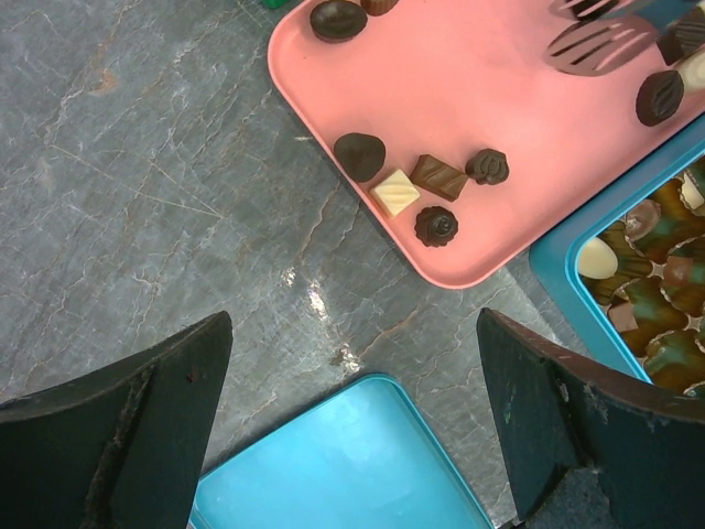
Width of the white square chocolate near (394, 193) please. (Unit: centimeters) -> approximately 2.5 cm
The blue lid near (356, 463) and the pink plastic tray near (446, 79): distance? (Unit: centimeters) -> approximately 28.5 cm
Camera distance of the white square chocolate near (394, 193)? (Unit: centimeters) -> approximately 28.8 cm
